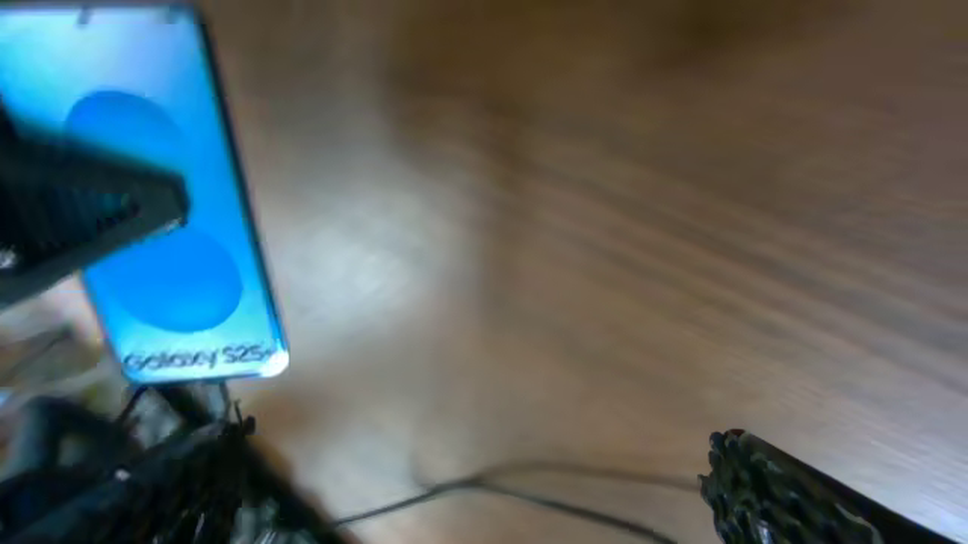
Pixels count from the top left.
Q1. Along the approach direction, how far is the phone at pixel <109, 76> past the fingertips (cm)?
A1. Around 11.4 centimetres

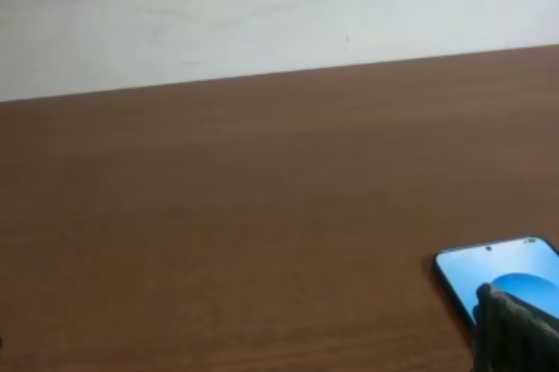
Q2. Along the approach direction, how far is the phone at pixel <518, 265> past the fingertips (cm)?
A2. Around 17.7 centimetres

